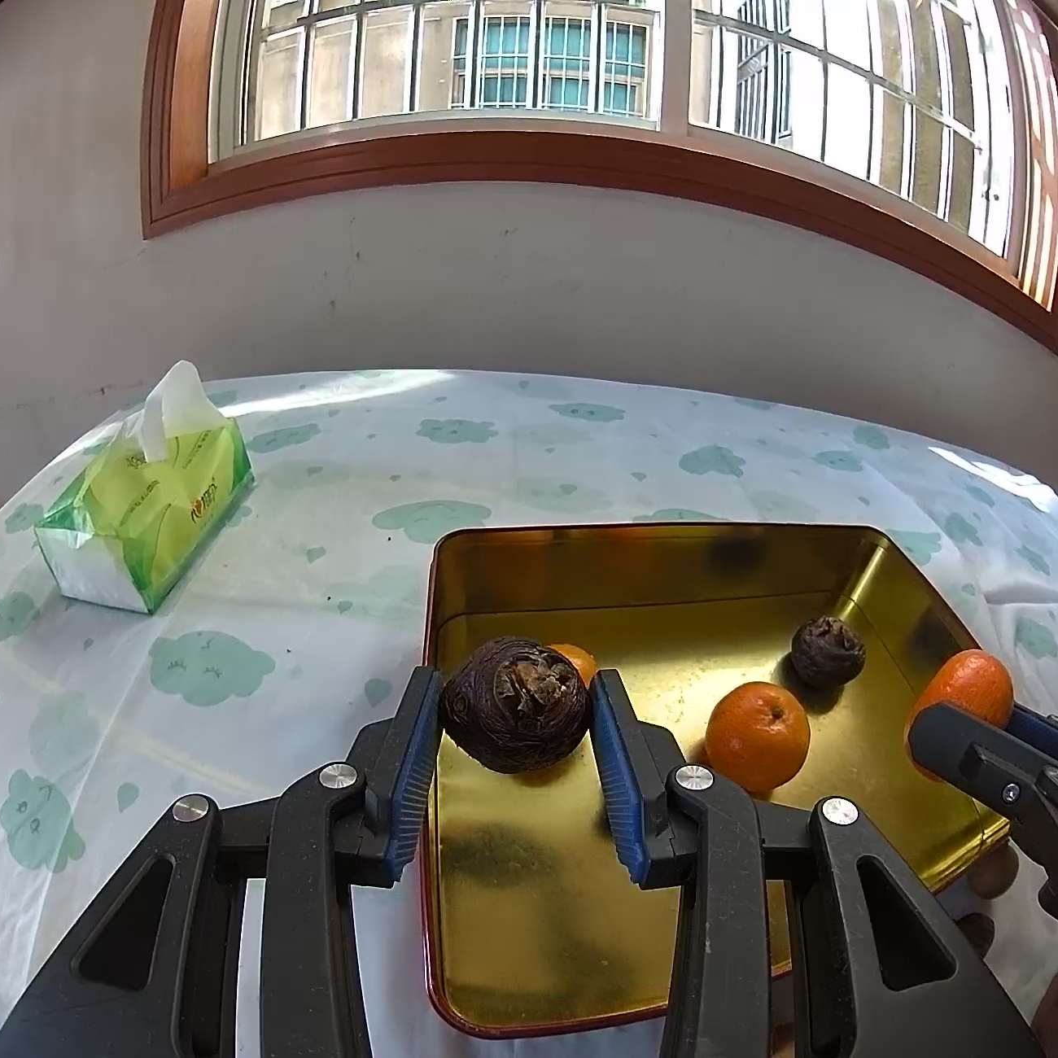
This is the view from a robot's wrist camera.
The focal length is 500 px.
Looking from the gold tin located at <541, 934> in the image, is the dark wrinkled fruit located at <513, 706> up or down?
Up.
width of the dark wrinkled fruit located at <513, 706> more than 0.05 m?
No.
